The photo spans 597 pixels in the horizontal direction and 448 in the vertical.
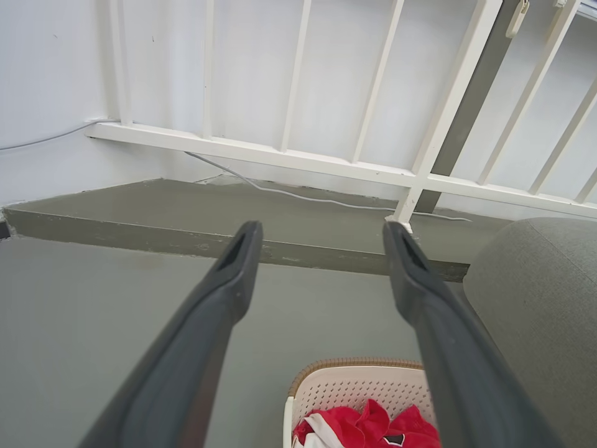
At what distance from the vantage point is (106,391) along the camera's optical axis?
0.489 meters

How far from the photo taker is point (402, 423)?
1.595 ft

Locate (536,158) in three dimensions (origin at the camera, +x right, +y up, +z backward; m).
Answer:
(0.807, 0.220, -0.968)

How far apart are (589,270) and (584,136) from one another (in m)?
0.698

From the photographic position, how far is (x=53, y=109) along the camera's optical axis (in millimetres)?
642

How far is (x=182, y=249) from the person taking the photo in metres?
0.761

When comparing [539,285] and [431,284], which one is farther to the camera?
[539,285]

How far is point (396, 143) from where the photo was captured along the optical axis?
40.50 inches

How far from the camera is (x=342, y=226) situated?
2.886 ft

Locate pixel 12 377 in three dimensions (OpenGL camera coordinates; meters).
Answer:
(-0.453, -0.243, -0.477)

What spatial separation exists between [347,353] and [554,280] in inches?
15.41

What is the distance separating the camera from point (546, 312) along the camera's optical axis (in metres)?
0.471

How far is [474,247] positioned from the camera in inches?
35.87

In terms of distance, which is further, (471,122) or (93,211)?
(471,122)

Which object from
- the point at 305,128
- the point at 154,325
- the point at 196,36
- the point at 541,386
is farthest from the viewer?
the point at 305,128

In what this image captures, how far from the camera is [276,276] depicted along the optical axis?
764mm

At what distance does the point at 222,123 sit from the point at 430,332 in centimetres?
98.8

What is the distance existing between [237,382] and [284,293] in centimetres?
23.0

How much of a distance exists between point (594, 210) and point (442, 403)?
1.218 m

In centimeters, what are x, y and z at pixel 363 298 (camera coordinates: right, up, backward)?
(16.1, -18.5, -75.1)

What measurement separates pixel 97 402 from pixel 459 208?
1163 millimetres

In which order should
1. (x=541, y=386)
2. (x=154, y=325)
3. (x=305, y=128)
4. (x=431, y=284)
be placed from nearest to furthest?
(x=431, y=284) → (x=541, y=386) → (x=154, y=325) → (x=305, y=128)

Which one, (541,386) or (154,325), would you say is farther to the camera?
(154,325)
